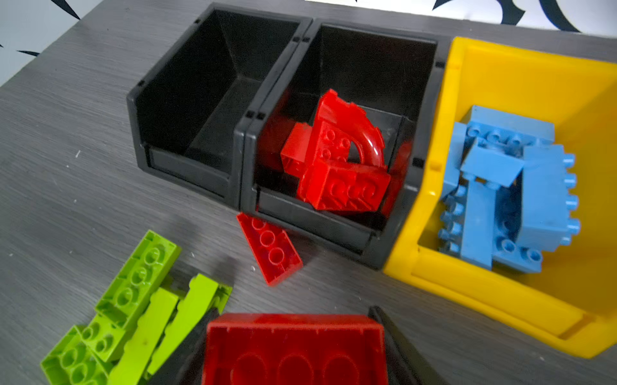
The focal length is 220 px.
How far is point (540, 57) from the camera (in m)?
0.166
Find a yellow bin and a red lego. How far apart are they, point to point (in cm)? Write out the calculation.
Yellow bin: at (534, 309), depth ≈ 13.3 cm
Red lego: at (275, 253), depth ≈ 18.3 cm
Difference in the image plane ≈ 16.5 cm
Depth difference = 18.3 - 13.3 = 5.0 cm
Distance = sqrt(difference in the image plane^2 + depth difference^2) = sqrt(16.5^2 + 5.0^2) = 17.2 cm
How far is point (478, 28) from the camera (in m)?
0.322
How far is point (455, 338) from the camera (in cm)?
16.2
